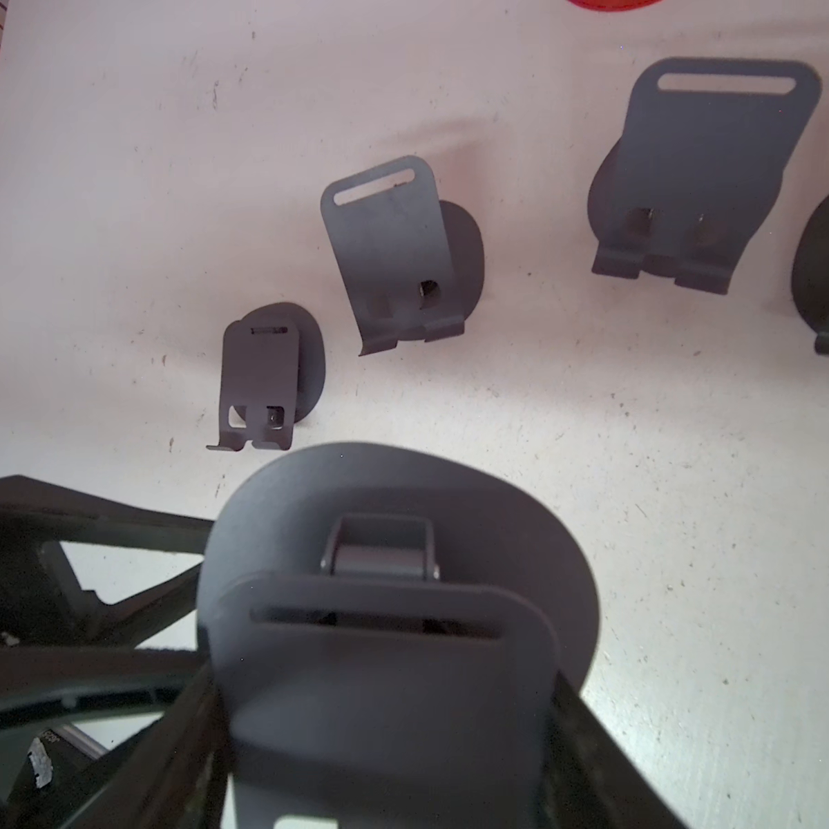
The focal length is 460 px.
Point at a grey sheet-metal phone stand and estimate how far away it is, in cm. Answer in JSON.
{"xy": [684, 188], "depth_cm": 20.0}
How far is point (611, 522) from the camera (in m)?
0.251
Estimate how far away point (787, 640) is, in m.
0.220
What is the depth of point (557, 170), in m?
0.273
